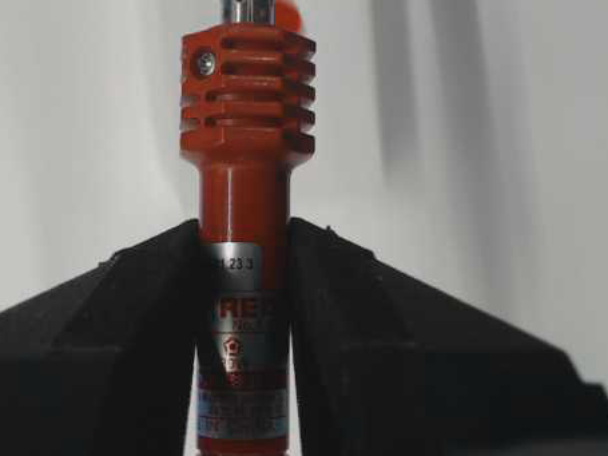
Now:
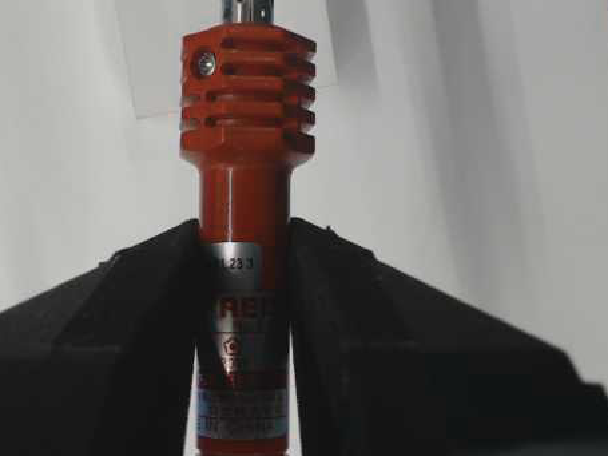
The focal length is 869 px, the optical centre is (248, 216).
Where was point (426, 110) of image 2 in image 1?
[472, 209]
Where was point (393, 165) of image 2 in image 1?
[435, 262]
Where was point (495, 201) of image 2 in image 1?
[535, 302]
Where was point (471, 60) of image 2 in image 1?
[518, 163]
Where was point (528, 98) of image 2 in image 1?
[574, 202]
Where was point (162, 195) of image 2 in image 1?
hidden
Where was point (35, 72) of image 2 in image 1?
[85, 156]
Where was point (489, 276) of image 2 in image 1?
hidden
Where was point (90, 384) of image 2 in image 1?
on the gripper
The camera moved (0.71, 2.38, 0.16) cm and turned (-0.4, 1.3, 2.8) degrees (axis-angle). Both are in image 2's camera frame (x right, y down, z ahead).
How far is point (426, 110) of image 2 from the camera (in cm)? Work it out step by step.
Same point in image 1: (472, 209)
Lens distortion: small
With the camera's turn undone = (472, 209) rotated by (0.4, -1.3, -2.8) degrees = (450, 193)
Shift in y = 193 - 110 = 83 px
Pixels from centre = 193 - 216 = -23 px
Depth = (focal length * move down - pixels from centre * move ahead) / shift = (869 * 2.38 - (-23) * 0.16) / 83 = (2068.22 - (-3.68)) / 83 = 2071.9 / 83 = 25.0 cm
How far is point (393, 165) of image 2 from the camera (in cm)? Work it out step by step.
Same point in image 1: (435, 262)
Lens distortion: small
With the camera's turn undone = (435, 262) rotated by (0.4, -1.3, -2.8) degrees = (416, 247)
Shift in y = 247 - 165 = 82 px
Pixels from centre = 247 - 216 = 31 px
Depth = (focal length * move down - pixels from centre * move ahead) / shift = (869 * 2.38 - 31 * 0.16) / 82 = (2068.22 - 4.96) / 82 = 2063.26 / 82 = 25.2 cm
